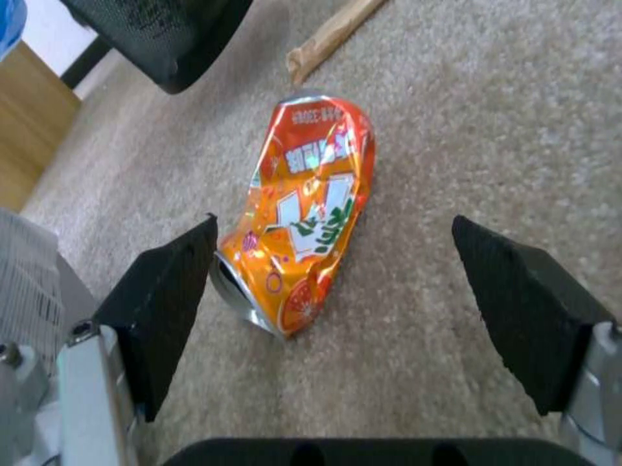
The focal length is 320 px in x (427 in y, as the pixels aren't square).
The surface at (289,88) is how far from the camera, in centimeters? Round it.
Estimated at 31 centimeters.
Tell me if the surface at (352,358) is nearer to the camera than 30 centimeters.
yes
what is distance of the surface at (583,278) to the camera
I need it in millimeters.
123 millimeters, roughly.
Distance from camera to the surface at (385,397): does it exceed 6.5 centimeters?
yes
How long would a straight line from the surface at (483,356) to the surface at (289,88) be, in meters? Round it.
Straight line: 0.25 meters.
